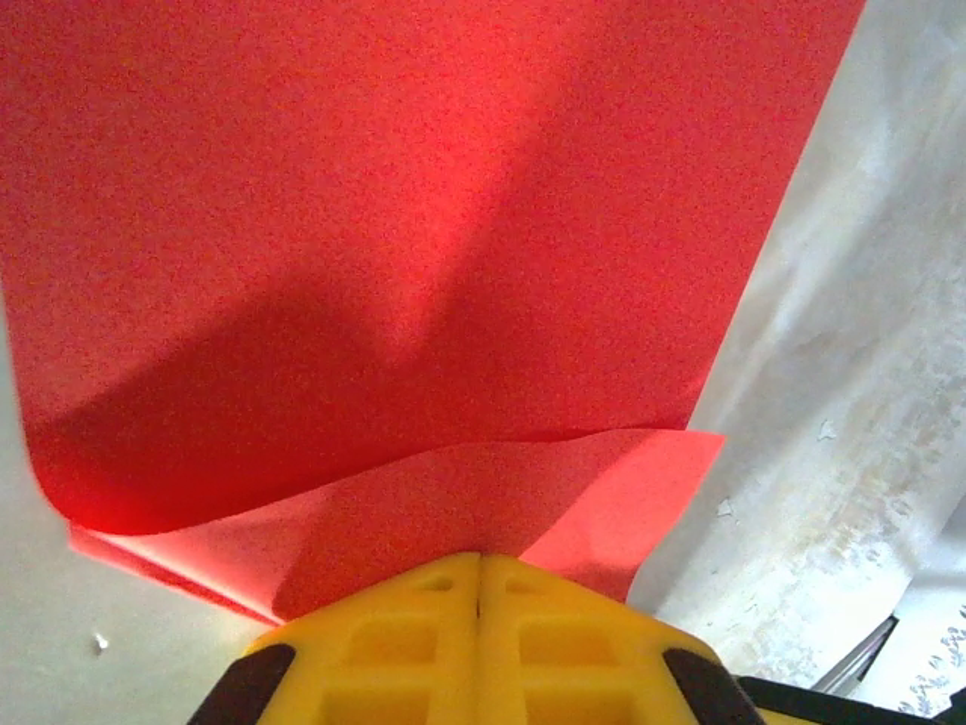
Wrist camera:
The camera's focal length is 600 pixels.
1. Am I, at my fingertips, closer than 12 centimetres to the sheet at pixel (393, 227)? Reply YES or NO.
YES
